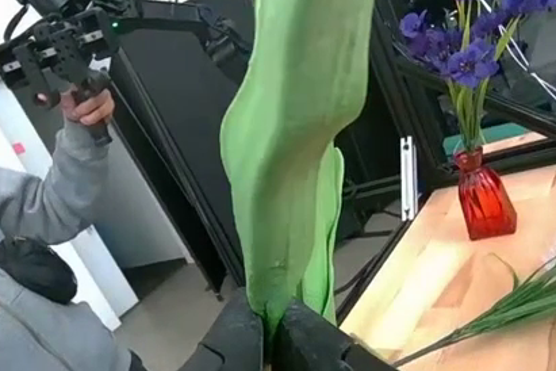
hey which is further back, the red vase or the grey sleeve the grey sleeve
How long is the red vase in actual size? around 109 mm
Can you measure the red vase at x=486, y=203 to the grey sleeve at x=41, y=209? around 677 mm
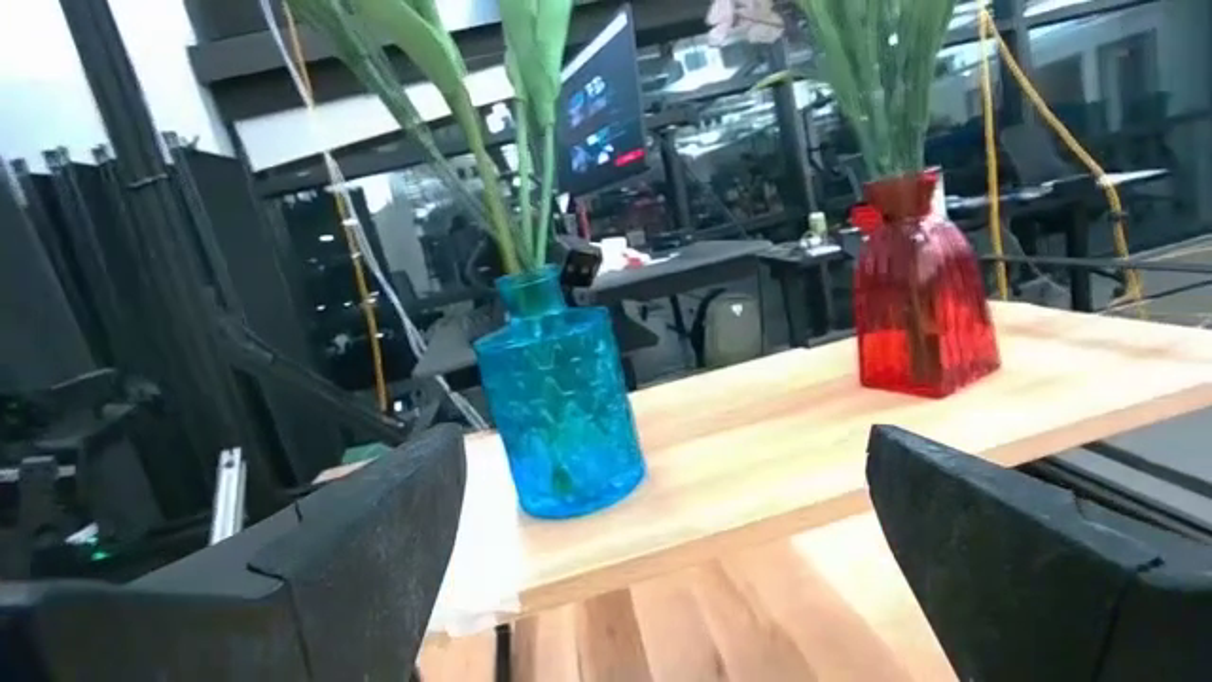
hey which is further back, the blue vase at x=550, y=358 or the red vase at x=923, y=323 the red vase
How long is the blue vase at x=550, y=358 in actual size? around 109 mm
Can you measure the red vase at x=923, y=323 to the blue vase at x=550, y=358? around 184 mm
